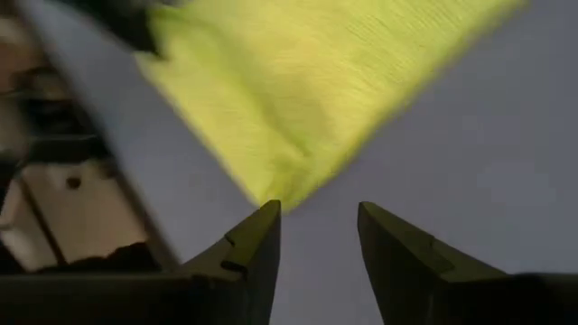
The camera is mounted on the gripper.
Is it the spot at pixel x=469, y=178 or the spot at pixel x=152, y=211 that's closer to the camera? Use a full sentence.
Comparing the spot at pixel x=469, y=178 and the spot at pixel x=152, y=211, the smaller distance from the camera belongs to the spot at pixel x=469, y=178.
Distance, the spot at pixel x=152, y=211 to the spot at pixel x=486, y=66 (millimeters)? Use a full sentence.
The straight-line distance between the spot at pixel x=152, y=211 and the spot at pixel x=486, y=66 is 218 millimeters.
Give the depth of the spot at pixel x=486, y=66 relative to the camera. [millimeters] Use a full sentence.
Looking through the camera, the spot at pixel x=486, y=66 is about 122 millimeters away.
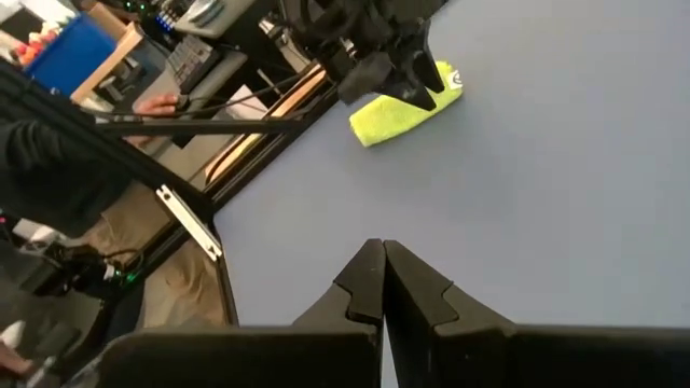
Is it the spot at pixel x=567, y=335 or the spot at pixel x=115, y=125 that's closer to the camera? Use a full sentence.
Comparing the spot at pixel x=567, y=335 and the spot at pixel x=115, y=125, the smaller distance from the camera belongs to the spot at pixel x=567, y=335.
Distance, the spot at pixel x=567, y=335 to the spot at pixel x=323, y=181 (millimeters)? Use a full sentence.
The straight-line distance between the spot at pixel x=567, y=335 and the spot at pixel x=323, y=181 is 505 millimeters.
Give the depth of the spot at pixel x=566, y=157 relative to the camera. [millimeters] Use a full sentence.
Looking through the camera, the spot at pixel x=566, y=157 is about 337 millimeters away.
